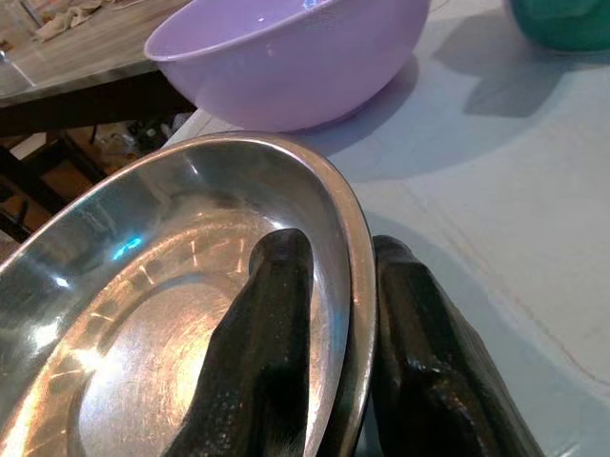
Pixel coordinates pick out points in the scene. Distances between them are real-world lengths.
[INFO] dist the spot at [156, 293] to the spot at [115, 427]: 5 cm.
[INFO] distance camera to the spot at [175, 311]: 15 cm.
[INFO] more distant: the spot at [561, 214] or the spot at [312, 53]: The spot at [312, 53].
[INFO] measured depth of the spot at [115, 427]: 12 cm.
